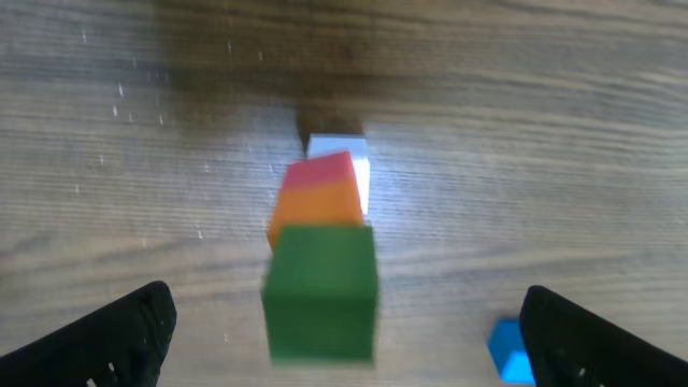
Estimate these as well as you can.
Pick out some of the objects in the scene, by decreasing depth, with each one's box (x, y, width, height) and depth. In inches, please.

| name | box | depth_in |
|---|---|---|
| white block | [306, 134, 64, 80] | 6.3 |
| orange block | [268, 177, 95, 72] | 4.2 |
| green block | [261, 226, 117, 135] | 3.0 |

